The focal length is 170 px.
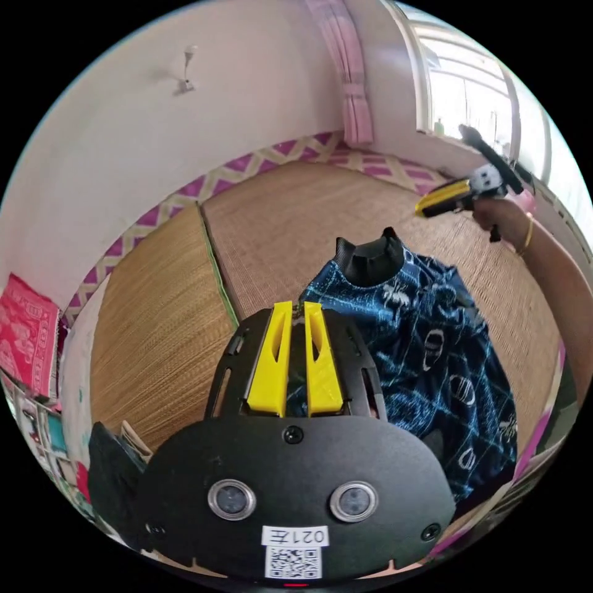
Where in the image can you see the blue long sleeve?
(432, 364)

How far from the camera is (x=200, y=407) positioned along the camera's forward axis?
53.5 centimetres
